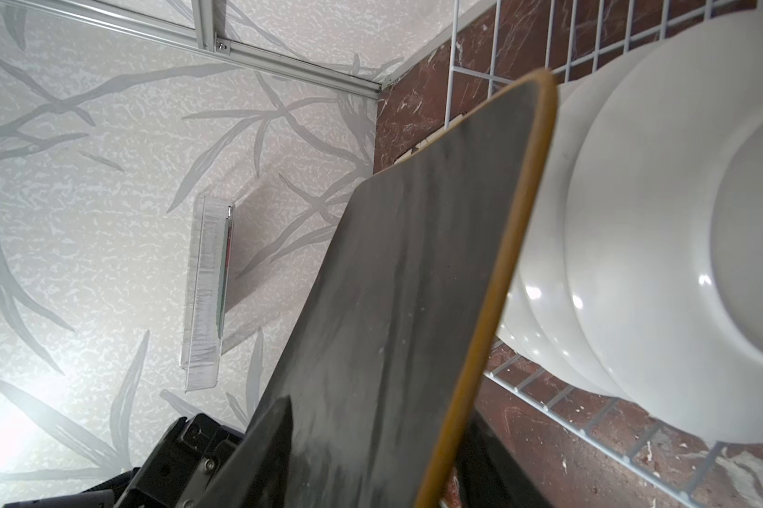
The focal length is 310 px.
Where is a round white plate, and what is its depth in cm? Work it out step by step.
Position in the image: (693, 206)
Edge pixels: (692, 28), (692, 433)
Size in the image = 433 − 28 = 405 px
Actual size ≈ 17.6 cm
Depth = focal length × actual size / size in the image = 310 × 17.6 / 405 = 13.5 cm
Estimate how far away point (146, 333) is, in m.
0.658
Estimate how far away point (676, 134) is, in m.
0.133
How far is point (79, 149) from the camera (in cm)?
59.3
